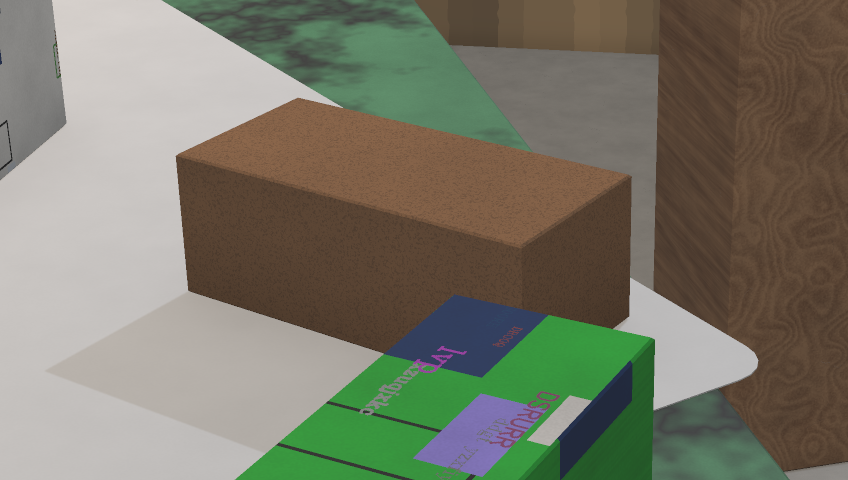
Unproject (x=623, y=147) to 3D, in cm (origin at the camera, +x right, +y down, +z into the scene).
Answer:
(32.9, -15.2, 307.1)

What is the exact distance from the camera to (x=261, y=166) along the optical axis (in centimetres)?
67.7

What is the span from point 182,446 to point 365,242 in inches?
3.82

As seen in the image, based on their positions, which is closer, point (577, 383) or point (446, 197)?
point (577, 383)

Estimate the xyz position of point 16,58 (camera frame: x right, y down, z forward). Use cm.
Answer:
(-18.1, -8.1, 82.8)

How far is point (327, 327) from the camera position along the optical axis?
67.6 centimetres

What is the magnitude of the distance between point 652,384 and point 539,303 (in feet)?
0.390

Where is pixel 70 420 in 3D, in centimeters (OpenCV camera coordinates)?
(-11.9, 6.1, 62.8)

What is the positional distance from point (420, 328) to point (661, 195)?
172.2 centimetres

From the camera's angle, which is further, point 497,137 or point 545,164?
point 497,137

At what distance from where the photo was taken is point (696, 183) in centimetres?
208.8

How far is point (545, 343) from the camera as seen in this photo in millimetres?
505

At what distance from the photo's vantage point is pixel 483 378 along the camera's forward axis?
0.488 m

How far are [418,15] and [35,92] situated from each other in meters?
0.252

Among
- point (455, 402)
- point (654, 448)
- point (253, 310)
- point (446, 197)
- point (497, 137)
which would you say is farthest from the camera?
point (497, 137)

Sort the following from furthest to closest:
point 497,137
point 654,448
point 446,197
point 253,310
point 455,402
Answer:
point 497,137, point 253,310, point 446,197, point 654,448, point 455,402

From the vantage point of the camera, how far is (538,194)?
0.646 meters

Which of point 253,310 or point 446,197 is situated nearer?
point 446,197

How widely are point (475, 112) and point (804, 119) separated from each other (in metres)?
1.147

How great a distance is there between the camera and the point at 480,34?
354.9cm

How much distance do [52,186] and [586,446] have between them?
40.3cm

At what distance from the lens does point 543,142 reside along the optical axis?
3.102 meters

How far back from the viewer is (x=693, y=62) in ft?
6.726
